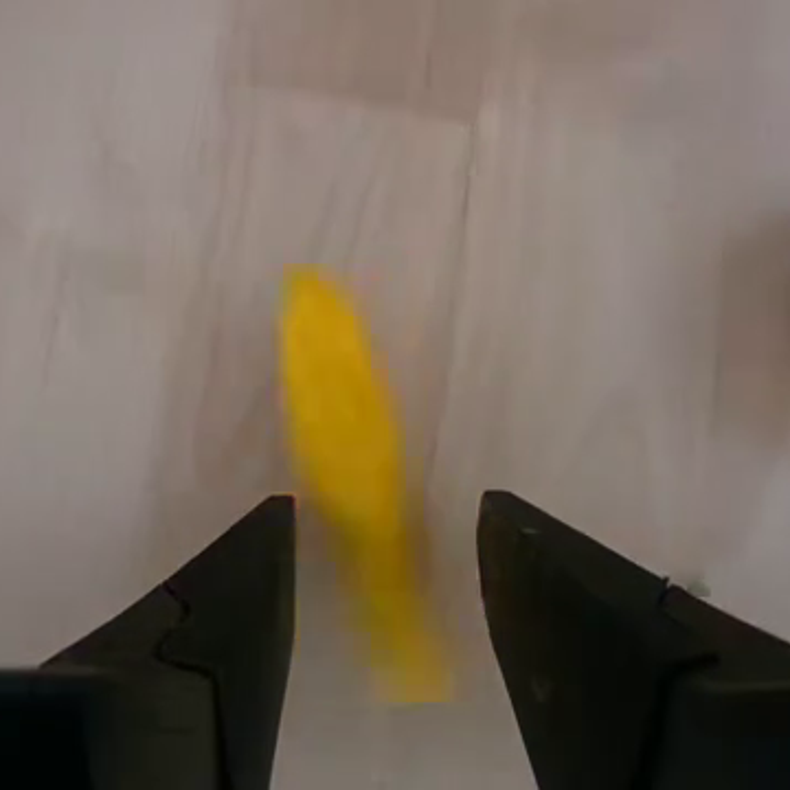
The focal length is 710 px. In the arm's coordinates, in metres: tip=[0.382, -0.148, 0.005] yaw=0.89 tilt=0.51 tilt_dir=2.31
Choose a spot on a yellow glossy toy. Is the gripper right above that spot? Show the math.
Yellow glossy toy: pixel (341, 420)
Where the gripper would land: (365, 525)
Error right in the picture ~ -0.004 m
Error up in the picture ~ 0.017 m
Picture right, in the arm's axes = (cos(yaw), sin(yaw)) = (cos(0.89), sin(0.89)) = (0.629, 0.777)
Picture up, in the arm's axes = (-sin(yaw), cos(yaw)) = (-0.777, 0.629)
Move = error right * picture right + error up * picture up = -0.004 * (0.629, 0.777) + 0.017 * (-0.777, 0.629) = (-0.016, 0.008) m
New position = tip + move = (0.382, -0.148) + (-0.016, 0.008) = (0.366, -0.140) m
Length of the move = sqrt((-0.016)**2 + 0.008**2) = 0.018 m
Lined up (within 0.02 m)? 0.018 < 0.02, so yes
